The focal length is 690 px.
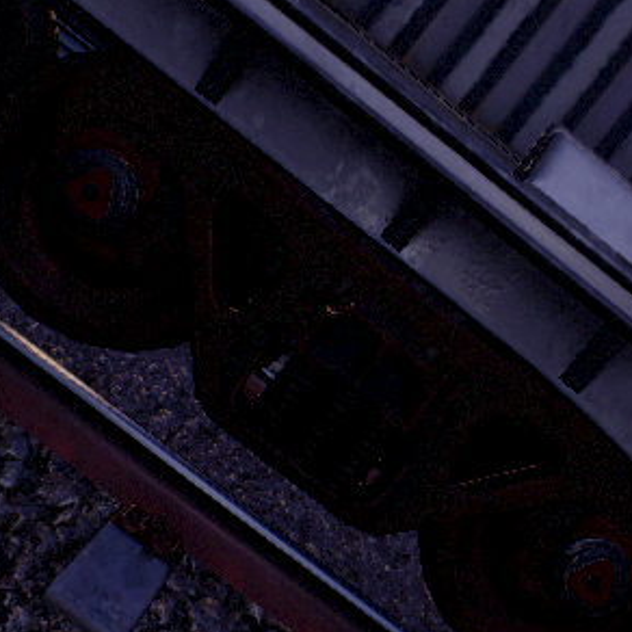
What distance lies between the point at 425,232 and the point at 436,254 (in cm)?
7

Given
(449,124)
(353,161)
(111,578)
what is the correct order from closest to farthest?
(111,578)
(449,124)
(353,161)

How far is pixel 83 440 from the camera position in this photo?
84.0 inches

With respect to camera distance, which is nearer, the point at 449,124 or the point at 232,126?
the point at 449,124

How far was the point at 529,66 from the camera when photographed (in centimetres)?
214

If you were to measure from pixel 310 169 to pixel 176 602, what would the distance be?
130 centimetres

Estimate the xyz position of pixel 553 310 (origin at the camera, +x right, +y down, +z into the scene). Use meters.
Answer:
(0.73, -0.02, 2.07)

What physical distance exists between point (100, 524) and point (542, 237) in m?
1.51

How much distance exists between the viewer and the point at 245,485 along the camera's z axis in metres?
2.98

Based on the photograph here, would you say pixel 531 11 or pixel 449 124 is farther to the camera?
pixel 531 11

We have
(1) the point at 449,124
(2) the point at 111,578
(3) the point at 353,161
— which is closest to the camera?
(2) the point at 111,578

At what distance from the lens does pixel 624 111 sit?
83.9 inches

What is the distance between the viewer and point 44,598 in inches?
66.6

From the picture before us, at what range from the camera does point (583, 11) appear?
6.96 ft

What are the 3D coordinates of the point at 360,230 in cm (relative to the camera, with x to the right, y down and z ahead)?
(14, -26, 209)

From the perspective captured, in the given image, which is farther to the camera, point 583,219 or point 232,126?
point 232,126

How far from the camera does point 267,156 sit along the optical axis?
2094 millimetres

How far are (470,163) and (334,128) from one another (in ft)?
1.41

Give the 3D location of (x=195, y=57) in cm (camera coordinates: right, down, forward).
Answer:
(-35, -77, 210)

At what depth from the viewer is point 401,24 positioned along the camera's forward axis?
213 cm

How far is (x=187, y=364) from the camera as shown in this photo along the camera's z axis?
13.2 feet

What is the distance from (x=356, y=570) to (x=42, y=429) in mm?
1510

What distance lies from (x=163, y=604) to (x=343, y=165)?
1.35 m
